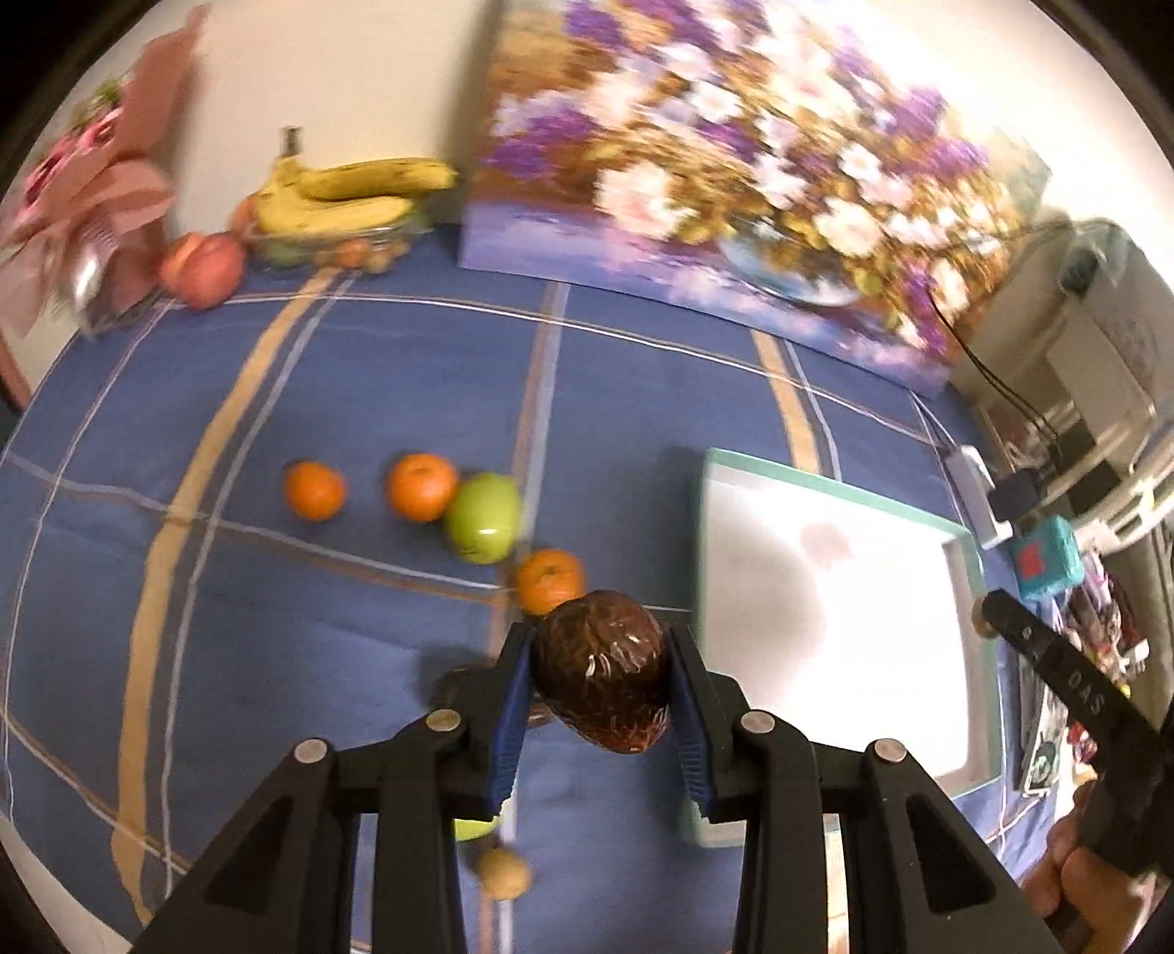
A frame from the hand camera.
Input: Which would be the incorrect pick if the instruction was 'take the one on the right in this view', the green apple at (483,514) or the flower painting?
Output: the green apple
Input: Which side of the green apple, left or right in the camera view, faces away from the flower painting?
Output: left
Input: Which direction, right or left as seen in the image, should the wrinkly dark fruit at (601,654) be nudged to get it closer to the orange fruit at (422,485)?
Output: left
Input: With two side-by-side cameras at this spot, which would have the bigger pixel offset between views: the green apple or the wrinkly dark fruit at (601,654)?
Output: the wrinkly dark fruit
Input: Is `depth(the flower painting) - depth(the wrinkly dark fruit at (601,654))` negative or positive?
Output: positive
